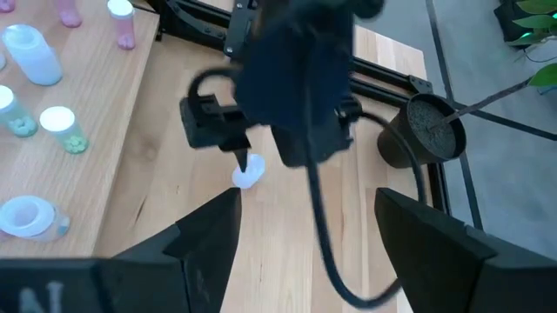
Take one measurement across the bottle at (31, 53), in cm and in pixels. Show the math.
Real span ≈ 3.7 cm
Edges: (18, 64), (46, 43)
Span in the image = sqrt((46 - 18)^2 + (64 - 43)^2) = 35 px
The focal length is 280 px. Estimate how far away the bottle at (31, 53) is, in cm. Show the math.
Distance from the camera = focal length * real span / span in the image = 280 * 3.7 / 35 = 29.6 cm
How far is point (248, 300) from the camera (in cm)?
35.4
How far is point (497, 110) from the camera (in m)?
2.34
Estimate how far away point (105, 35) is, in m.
0.38
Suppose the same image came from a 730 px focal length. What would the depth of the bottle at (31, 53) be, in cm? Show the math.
Distance from the camera = focal length * real span / span in the image = 730 * 3.7 / 35 = 77.2 cm
